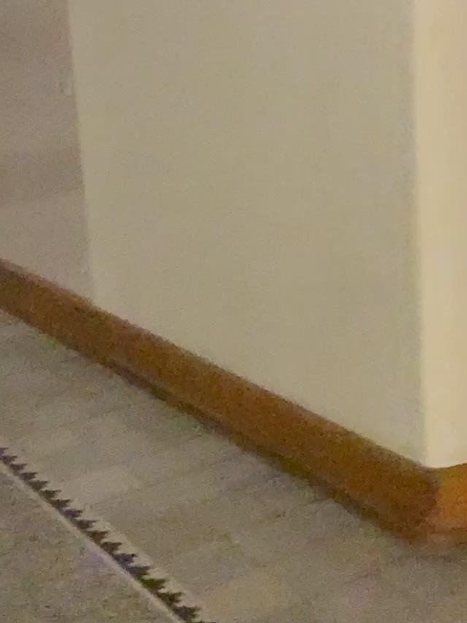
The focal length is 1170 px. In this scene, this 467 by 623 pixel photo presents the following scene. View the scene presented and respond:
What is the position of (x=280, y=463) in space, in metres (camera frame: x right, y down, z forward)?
(0.15, 0.46, 3.63)

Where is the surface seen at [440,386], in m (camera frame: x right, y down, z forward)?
(0.52, 0.19, 2.96)

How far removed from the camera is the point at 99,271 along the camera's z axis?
4624 mm

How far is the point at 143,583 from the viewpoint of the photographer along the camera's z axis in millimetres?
3002

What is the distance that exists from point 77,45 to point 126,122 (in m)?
0.45

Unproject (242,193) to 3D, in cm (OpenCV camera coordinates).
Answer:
(3, -36, 360)

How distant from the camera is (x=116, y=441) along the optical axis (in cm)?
386

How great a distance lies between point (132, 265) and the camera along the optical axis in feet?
14.3

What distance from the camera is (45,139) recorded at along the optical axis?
15.9ft

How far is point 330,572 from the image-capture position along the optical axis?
301 cm

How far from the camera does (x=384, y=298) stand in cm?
309

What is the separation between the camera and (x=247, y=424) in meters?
3.76

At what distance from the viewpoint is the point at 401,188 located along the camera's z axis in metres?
2.91
